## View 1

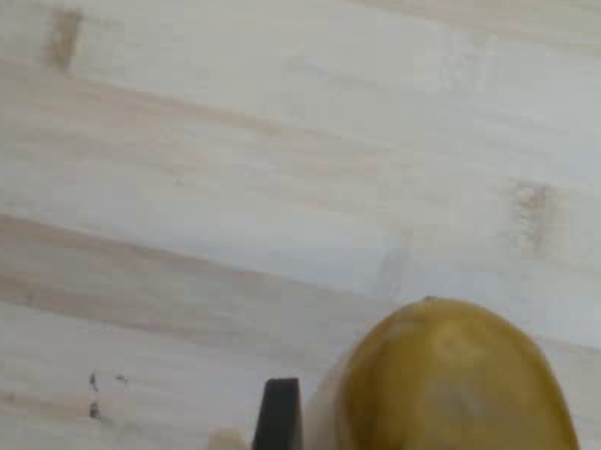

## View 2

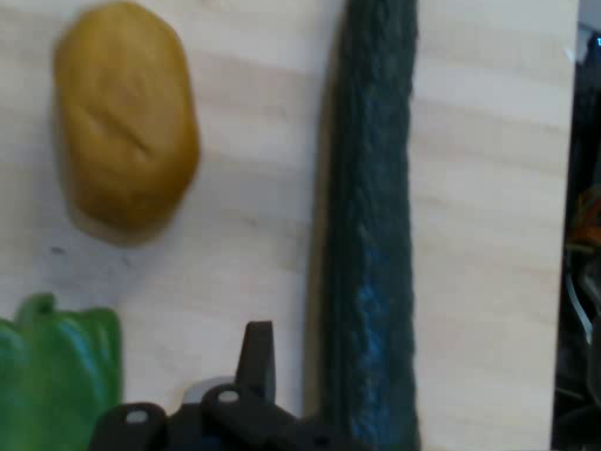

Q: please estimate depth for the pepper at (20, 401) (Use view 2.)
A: Around 0.224 metres.
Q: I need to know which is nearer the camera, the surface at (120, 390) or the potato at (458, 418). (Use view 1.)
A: the potato at (458, 418)
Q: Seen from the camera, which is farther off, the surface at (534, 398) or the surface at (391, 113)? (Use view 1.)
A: The surface at (391, 113) is further.
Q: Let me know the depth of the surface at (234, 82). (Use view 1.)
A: About 0.279 metres.
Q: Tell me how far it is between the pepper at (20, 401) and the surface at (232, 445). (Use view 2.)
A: They're about 0.130 metres apart.
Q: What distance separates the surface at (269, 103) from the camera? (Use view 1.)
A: 0.278 metres or so.
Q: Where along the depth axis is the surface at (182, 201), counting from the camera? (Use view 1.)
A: Around 0.264 metres.
